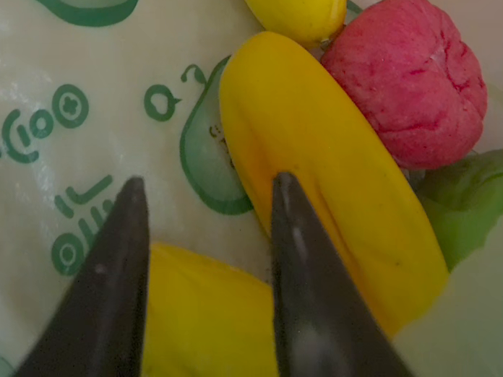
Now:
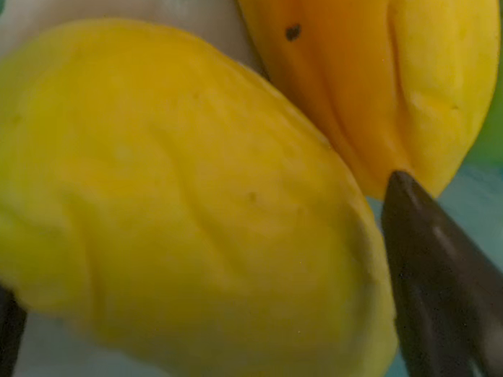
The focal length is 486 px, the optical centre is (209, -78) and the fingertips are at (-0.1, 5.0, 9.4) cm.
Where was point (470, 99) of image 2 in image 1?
[410, 256]
